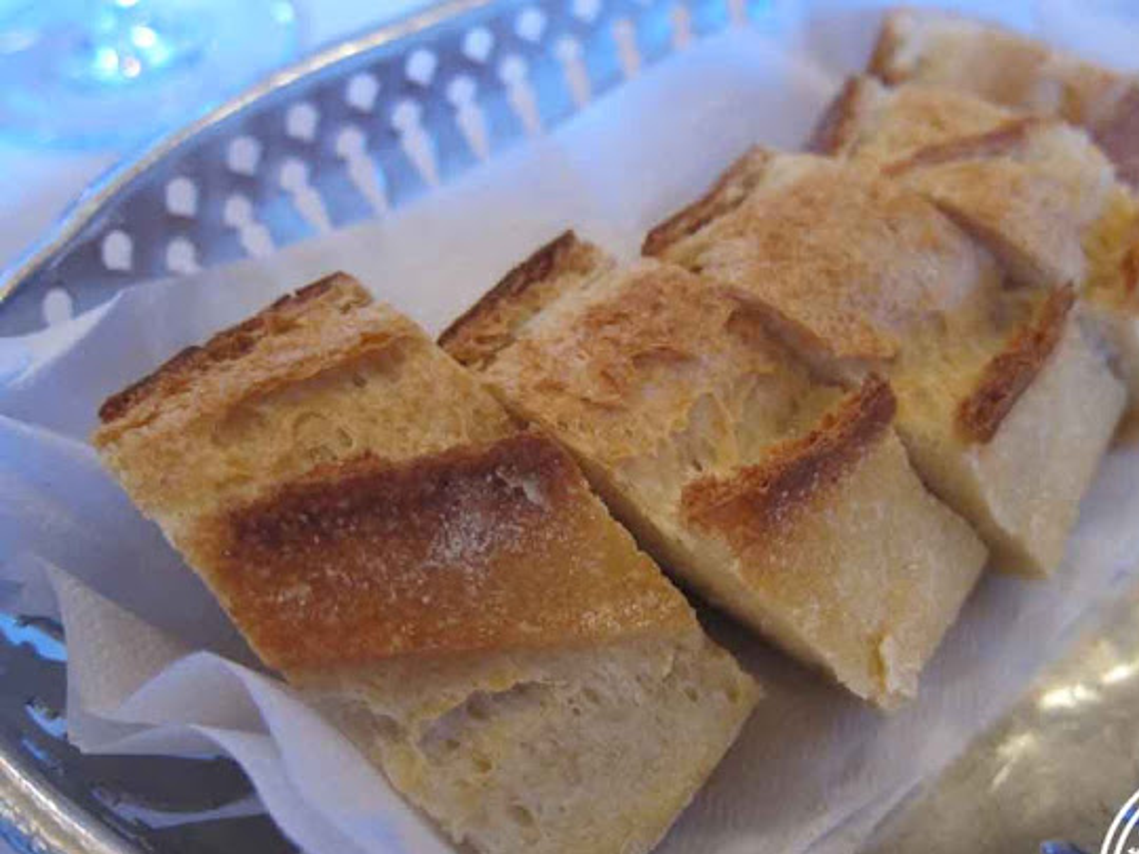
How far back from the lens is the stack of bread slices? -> Roughly 253mm
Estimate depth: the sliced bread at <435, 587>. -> Roughly 230mm
